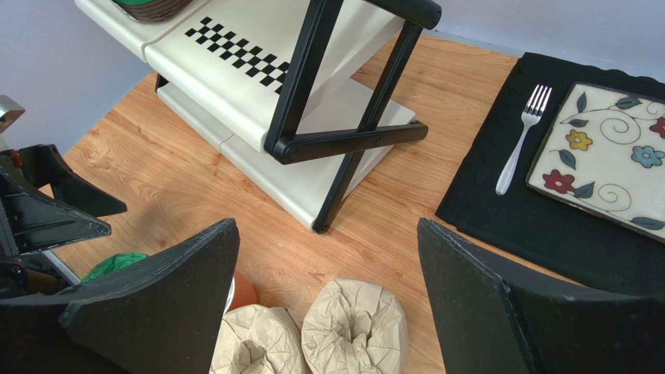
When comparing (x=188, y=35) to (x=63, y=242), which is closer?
(x=63, y=242)

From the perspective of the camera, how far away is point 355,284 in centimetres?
33.6

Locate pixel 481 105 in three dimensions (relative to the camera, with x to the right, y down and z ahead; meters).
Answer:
(0.253, -0.133, 0.548)

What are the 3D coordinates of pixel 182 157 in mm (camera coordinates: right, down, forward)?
(-269, -53, 615)

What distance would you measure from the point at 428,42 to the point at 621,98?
0.320m

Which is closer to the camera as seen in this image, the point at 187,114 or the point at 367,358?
the point at 367,358

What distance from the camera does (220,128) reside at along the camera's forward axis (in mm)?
596

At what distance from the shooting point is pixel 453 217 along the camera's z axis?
17.96 inches

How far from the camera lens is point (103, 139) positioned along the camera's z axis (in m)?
0.680

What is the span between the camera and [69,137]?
2.285ft

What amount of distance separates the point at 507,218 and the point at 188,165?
522 millimetres

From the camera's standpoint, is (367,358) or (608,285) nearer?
(367,358)

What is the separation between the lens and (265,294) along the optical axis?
46.3cm

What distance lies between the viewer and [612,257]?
0.395 meters

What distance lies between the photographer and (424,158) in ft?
1.705

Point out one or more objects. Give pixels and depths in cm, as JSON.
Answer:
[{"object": "tan rolls", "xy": [355, 335], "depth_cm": 32.6}]

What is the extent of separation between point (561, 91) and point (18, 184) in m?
0.709

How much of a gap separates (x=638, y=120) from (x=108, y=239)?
83.3 cm
